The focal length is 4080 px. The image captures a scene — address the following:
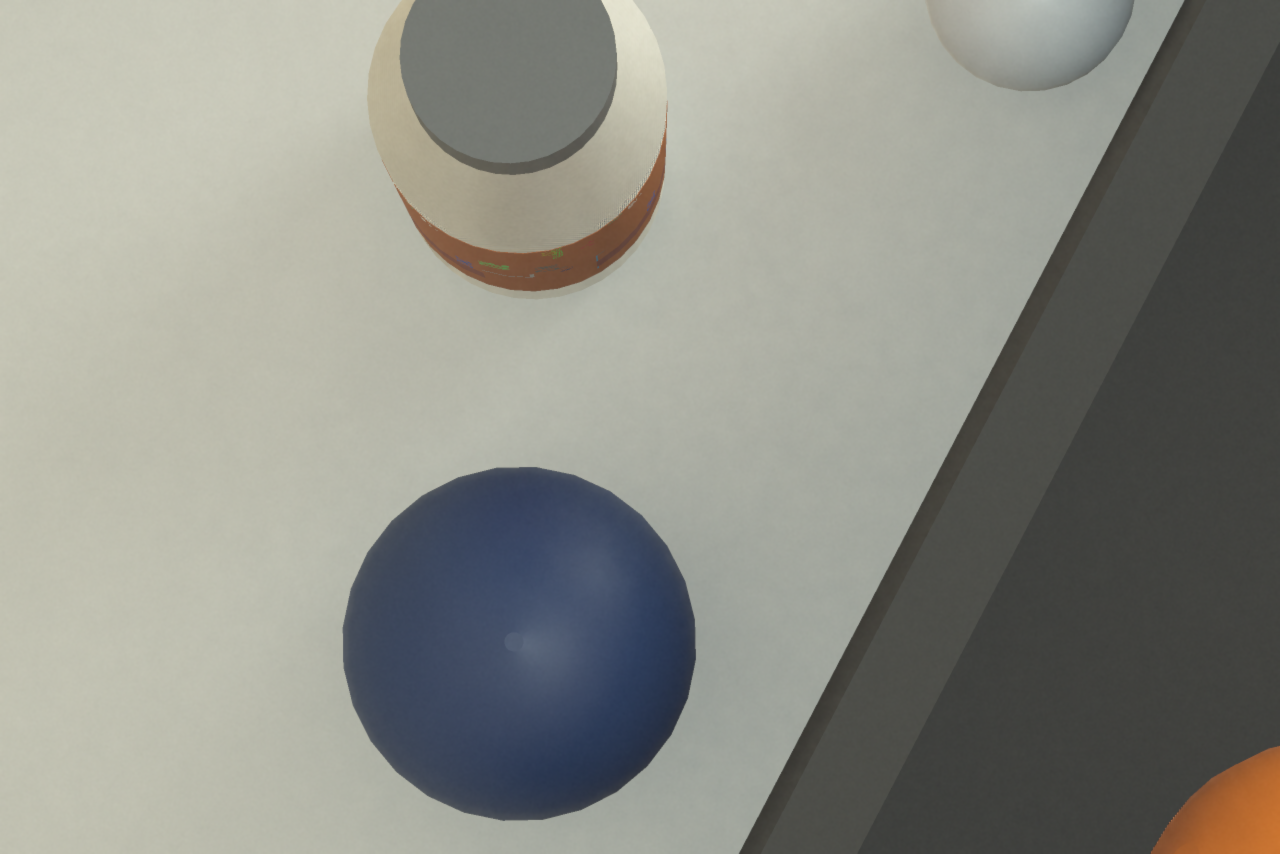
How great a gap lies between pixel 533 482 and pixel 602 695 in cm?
3.7

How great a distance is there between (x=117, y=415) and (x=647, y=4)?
0.11m

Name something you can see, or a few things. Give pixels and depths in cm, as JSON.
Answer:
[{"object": "bottle", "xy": [523, 136], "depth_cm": 56.2}]

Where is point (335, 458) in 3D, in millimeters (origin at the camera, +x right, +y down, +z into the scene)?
(-51, 5, 684)

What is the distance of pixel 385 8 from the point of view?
68.9cm

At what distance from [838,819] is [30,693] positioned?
0.15 m

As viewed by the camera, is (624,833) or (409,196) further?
(624,833)

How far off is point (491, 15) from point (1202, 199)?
167mm

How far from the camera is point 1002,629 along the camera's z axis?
0.68m

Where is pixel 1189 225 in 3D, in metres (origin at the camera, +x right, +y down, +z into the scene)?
(0.092, -0.034, 0.683)

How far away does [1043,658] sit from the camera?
0.68m

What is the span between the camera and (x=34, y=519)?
68.3 cm

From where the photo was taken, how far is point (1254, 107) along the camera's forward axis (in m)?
0.68

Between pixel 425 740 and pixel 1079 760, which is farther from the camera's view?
pixel 1079 760

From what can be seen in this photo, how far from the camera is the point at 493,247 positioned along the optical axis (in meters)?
0.61

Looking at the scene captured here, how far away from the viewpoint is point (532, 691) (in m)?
0.63

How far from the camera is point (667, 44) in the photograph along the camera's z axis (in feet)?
2.26
